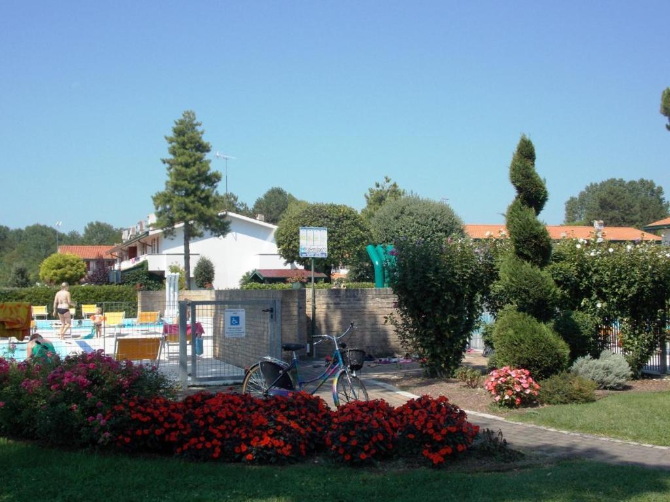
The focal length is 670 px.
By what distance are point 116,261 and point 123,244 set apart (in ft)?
28.9

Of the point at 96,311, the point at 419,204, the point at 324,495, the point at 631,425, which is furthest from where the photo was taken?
the point at 419,204

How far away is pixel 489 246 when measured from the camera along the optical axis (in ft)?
41.4

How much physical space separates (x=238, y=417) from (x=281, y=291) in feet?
23.9

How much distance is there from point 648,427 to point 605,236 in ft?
20.0

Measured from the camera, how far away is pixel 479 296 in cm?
1270

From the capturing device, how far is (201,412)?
650 centimetres

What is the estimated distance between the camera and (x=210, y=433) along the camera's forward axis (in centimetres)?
632

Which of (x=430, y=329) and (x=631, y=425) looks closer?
(x=631, y=425)

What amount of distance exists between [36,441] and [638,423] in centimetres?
683

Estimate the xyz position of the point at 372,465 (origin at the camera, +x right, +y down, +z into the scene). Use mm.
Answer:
(345, 1969, 6094)

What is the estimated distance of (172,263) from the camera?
5291 centimetres

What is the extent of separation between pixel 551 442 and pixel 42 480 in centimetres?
516

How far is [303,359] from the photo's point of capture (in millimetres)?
15109

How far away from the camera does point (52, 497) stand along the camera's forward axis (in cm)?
503

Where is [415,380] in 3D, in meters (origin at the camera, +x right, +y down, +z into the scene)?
(1.47, 2.37, 12.19)

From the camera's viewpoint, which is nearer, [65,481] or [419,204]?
[65,481]

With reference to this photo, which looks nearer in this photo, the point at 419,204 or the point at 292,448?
the point at 292,448

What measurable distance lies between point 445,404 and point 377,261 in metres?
13.5

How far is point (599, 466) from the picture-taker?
6074mm

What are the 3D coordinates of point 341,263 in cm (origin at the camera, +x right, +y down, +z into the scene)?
(40, 74, 3878)

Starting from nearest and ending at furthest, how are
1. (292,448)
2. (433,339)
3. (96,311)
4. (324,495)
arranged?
(324,495)
(292,448)
(433,339)
(96,311)

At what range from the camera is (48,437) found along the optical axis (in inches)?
252
